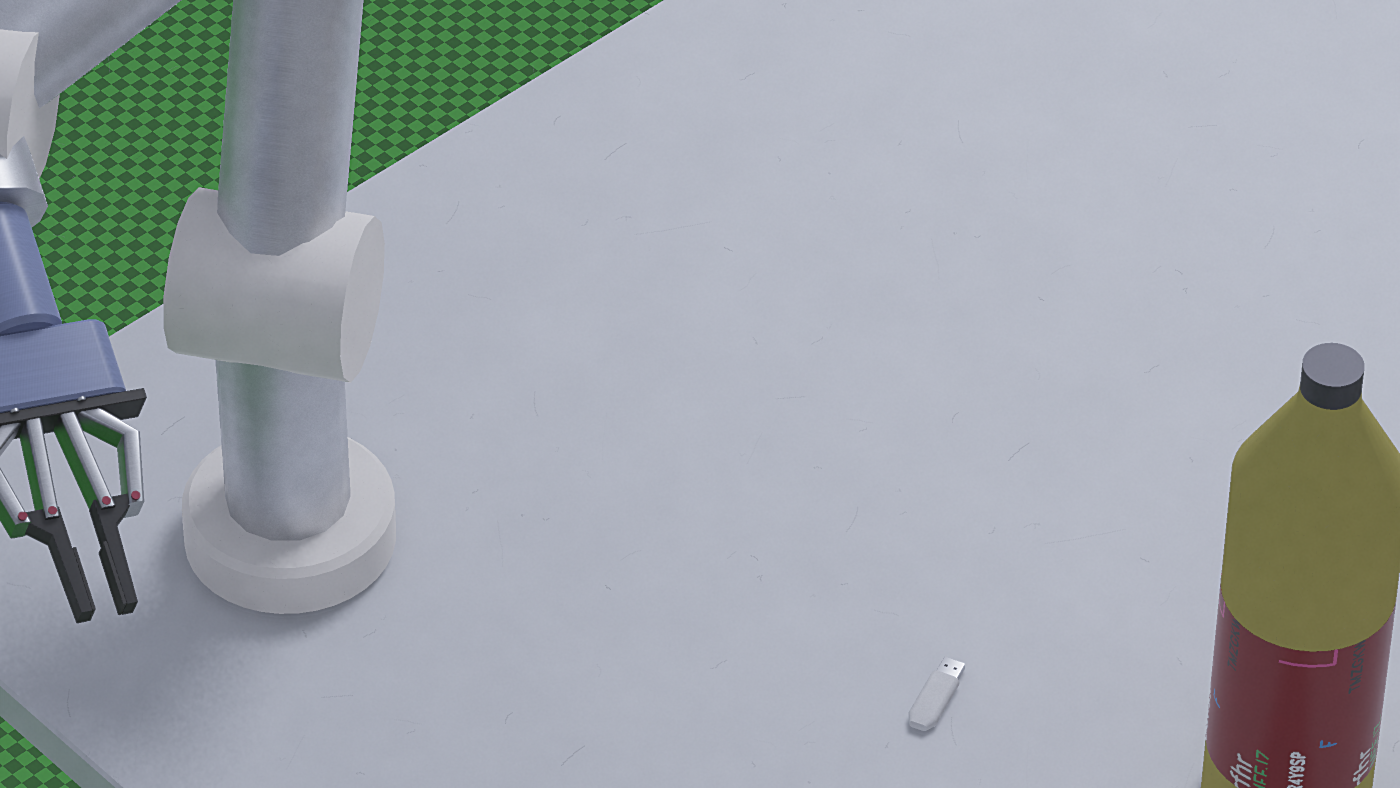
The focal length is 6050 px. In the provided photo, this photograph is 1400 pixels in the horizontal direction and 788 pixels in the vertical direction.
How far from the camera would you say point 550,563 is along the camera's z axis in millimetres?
3242

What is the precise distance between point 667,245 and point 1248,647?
1.789 feet

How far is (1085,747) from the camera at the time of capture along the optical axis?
10.336 feet

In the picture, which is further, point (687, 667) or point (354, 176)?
point (354, 176)

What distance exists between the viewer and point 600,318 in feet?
11.072

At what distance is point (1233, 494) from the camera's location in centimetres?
296.2

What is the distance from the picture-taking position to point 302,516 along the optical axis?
10.476 feet

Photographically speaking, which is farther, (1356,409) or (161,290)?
(161,290)

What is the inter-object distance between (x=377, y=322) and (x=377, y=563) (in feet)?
0.654

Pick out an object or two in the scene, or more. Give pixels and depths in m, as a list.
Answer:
- bottle [1306, 590]: 2.959 m

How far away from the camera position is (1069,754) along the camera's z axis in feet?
10.325

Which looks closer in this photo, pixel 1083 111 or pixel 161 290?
pixel 1083 111

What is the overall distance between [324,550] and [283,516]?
0.029m

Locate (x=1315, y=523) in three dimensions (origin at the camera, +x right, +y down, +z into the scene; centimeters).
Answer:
(29.8, 6.3, 293.2)

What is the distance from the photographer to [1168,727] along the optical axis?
10.370 feet

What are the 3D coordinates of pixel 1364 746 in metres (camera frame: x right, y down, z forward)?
(0.336, 0.178, 3.061)

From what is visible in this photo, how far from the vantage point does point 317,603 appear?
3.207m

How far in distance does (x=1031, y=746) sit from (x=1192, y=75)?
0.535 meters
